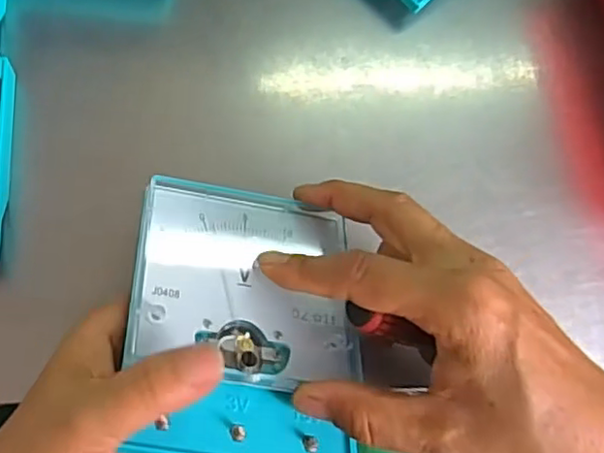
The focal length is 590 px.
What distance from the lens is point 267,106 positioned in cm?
33.8

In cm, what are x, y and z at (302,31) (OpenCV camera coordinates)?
(-0.1, -11.7, 35.2)

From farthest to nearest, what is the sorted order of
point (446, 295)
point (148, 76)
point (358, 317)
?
point (148, 76)
point (358, 317)
point (446, 295)

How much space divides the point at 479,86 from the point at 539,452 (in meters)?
0.199

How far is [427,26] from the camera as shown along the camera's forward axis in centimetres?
36.7

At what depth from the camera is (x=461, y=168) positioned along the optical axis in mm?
351

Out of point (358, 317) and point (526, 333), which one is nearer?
point (526, 333)

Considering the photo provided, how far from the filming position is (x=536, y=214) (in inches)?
14.07

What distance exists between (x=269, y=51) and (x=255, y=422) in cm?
19.9

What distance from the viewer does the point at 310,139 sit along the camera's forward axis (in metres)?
0.339

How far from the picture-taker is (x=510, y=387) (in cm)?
23.7

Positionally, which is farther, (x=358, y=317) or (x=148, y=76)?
(x=148, y=76)

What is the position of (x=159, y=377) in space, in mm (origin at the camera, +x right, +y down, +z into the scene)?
(-54, 55, 223)

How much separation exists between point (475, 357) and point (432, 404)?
0.024m

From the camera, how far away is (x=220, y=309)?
10.48 inches

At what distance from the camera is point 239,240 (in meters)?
0.282

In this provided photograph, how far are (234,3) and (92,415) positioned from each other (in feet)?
0.788

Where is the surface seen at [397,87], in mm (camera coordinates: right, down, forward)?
(51, -80, 350)

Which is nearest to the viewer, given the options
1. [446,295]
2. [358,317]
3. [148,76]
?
[446,295]

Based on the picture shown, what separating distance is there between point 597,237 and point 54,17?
0.316 metres

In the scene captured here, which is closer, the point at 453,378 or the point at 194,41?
the point at 453,378

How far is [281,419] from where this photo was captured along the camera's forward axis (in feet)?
0.859

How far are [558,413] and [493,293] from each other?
1.62 inches
